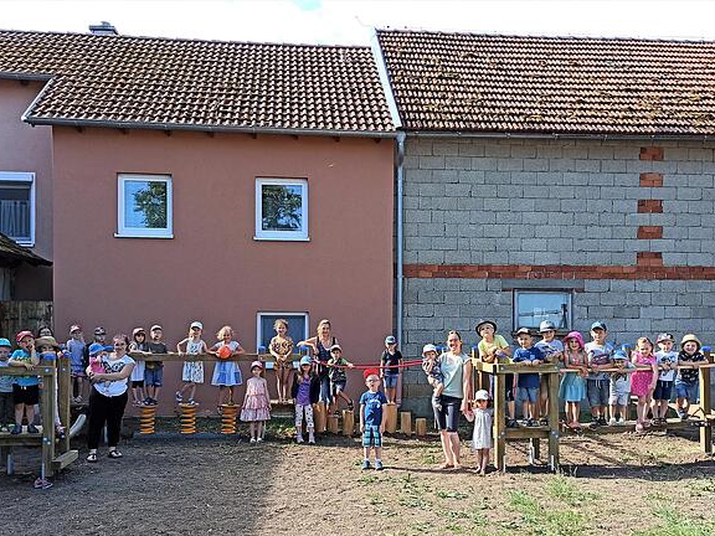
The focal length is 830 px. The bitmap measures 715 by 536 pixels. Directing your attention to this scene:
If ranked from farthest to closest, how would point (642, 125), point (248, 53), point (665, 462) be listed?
point (248, 53), point (642, 125), point (665, 462)

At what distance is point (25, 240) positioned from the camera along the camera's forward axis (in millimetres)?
15613

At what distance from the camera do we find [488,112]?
47.2 feet

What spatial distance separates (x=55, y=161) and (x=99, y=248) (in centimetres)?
158

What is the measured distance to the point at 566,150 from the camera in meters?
14.4

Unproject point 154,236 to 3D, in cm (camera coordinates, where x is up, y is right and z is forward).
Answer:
(53, -338, 1397)

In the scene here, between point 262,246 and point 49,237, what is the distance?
4401 millimetres

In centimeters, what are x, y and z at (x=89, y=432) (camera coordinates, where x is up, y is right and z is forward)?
(-200, -325, 1021)

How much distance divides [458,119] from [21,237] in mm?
8344

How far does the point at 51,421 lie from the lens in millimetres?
9182

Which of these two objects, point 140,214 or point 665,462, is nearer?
point 665,462

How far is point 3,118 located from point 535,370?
11.3m

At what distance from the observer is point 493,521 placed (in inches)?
298

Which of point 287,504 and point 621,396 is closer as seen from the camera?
point 287,504

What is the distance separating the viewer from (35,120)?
43.8 feet

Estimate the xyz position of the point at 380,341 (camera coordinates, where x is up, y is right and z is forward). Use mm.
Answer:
(-1260, 393, 14182)

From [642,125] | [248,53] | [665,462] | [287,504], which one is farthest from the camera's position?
[248,53]

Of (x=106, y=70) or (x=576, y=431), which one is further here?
(x=106, y=70)

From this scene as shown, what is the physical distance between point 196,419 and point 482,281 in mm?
5254

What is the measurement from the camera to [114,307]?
13.9m

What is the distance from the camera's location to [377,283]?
14136mm

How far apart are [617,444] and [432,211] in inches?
198

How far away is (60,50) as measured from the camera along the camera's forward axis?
55.4 feet
